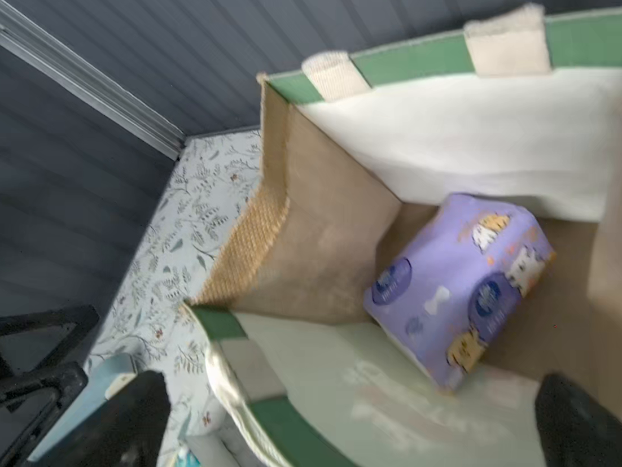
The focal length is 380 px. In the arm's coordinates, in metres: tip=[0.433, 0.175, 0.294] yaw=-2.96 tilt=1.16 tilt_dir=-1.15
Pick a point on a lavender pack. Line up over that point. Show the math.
Lavender pack: at (461, 291)
Going straight down, the gripper lands at: (530, 454)
Gap right in the image ≈ -0.011 m
Gap up in the image ≈ 0.088 m
Image right, in the arm's axes = (cos(yaw), sin(yaw)) = (cos(-2.96), sin(-2.96)) = (-0.984, -0.181)
Image up, in the arm's axes = (-sin(yaw), cos(yaw)) = (0.181, -0.984)
Move = gap right × image right + gap up × image up = -0.011 × (-0.984, -0.181) + 0.088 × (0.181, -0.984) = (0.027, -0.085) m
Goal = tip + move = (0.433, 0.175) + (0.027, -0.085) = (0.460, 0.090) m
Length of the move = √(0.027² + (-0.085)²) = 0.089 m
Already lined up (within 0.02 m)? 0.089 ≥ 0.02, so no
